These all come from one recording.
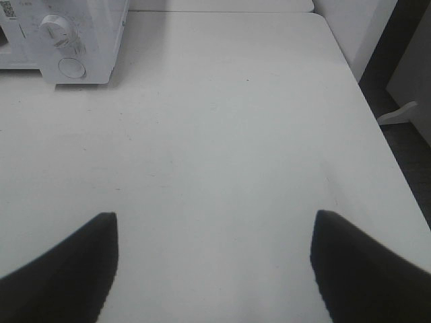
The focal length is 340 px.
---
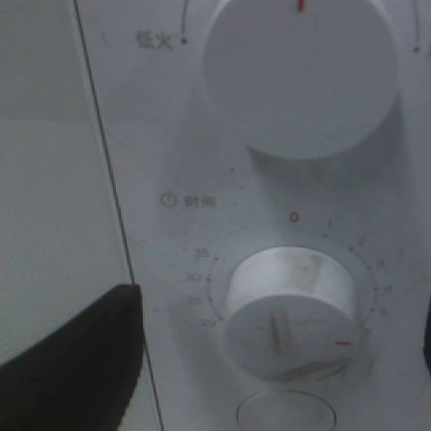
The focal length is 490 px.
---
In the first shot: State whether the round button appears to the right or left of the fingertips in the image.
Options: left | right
left

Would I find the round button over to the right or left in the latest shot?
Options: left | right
right

